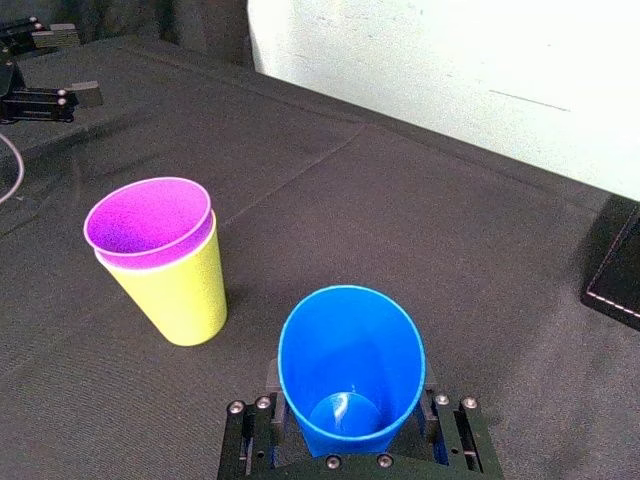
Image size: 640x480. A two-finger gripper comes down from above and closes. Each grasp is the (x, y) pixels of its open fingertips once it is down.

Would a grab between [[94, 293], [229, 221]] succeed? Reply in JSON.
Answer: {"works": true}

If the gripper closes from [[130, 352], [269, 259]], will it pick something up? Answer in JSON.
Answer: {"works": false, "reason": "slips"}

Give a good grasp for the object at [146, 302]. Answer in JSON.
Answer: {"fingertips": [[87, 282], [235, 226]]}

